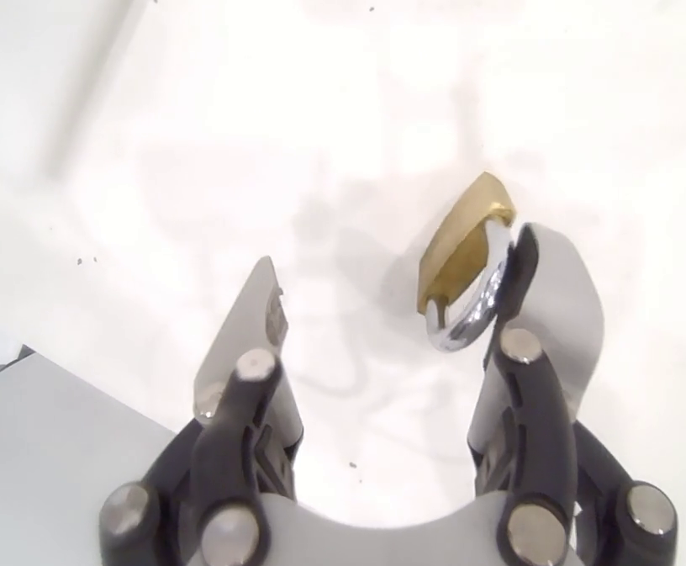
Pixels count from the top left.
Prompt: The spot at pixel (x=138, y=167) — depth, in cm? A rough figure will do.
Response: About 16 cm.

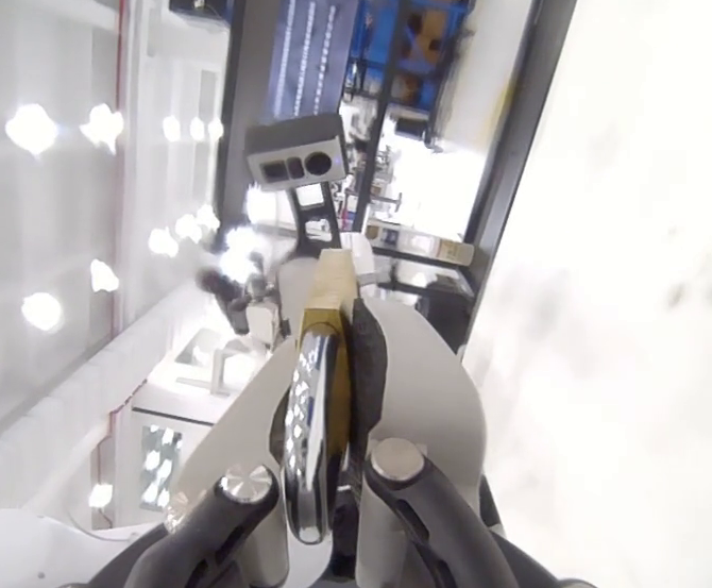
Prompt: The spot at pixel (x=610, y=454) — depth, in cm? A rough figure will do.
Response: About 26 cm.

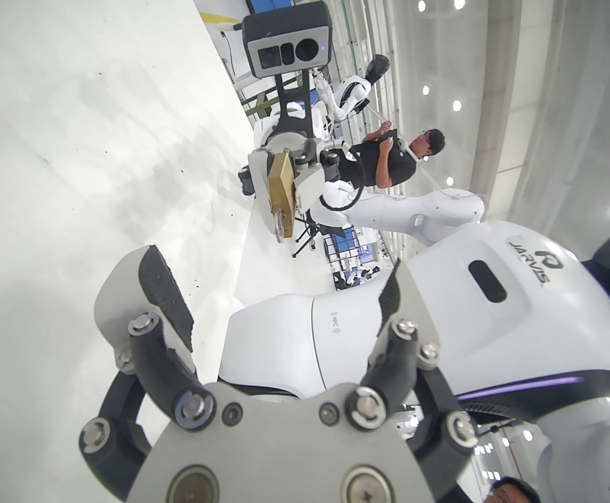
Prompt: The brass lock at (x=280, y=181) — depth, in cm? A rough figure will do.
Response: About 13 cm.

